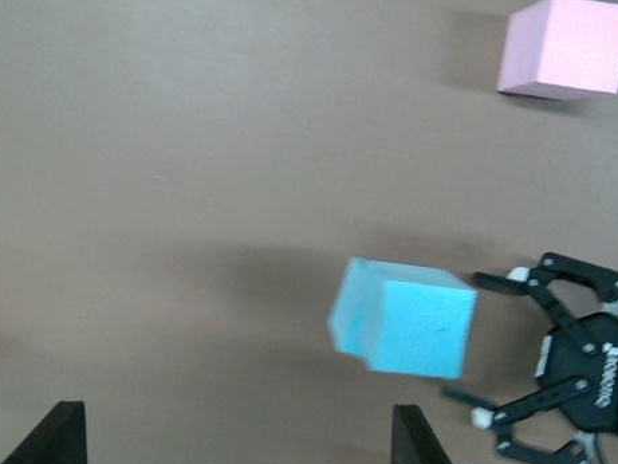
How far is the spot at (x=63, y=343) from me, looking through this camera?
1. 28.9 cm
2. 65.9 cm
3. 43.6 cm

3. 43.6 cm

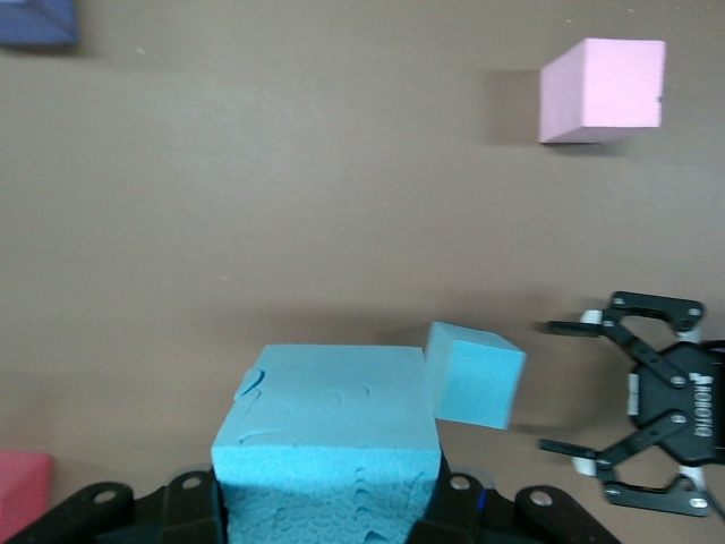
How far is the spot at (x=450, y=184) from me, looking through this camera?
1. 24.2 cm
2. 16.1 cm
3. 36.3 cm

3. 36.3 cm

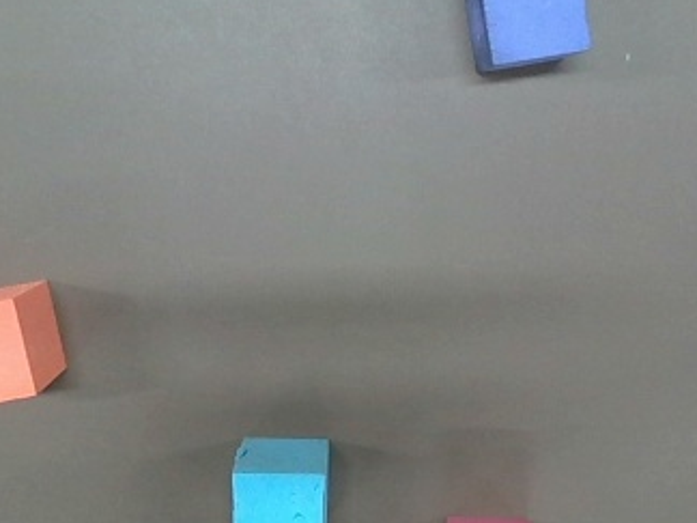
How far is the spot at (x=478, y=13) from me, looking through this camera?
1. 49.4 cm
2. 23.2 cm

1. 49.4 cm

